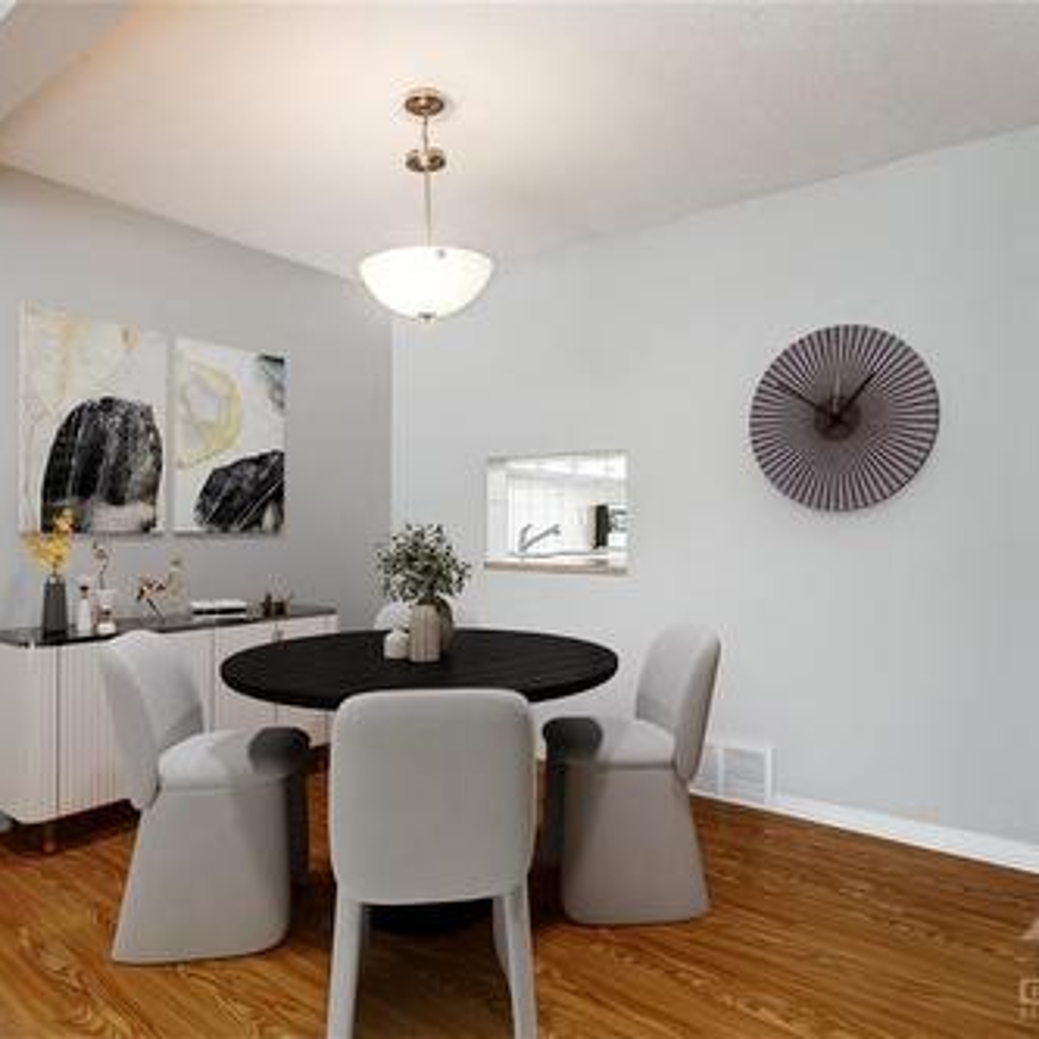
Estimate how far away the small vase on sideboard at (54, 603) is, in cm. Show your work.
Opposite edges: (55, 575), (54, 640)
True size ~ 24.7 cm
Apparent size = sqrt((55 - 54)**2 + (640 - 575)**2) = 65 px
Focal length ~ 800 px
Depth = focal length * true size / apparent size = 800 * 24.7 / 65 = 304.0 cm
